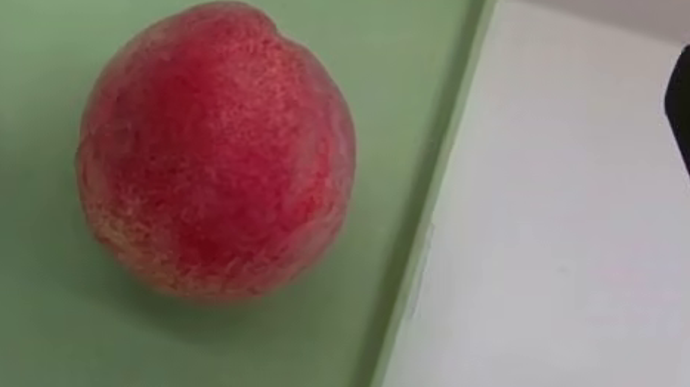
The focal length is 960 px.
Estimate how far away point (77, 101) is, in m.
0.296
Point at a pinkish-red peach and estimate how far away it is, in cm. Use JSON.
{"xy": [217, 118], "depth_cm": 21.5}
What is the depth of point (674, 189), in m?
0.282
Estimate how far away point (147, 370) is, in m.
0.260
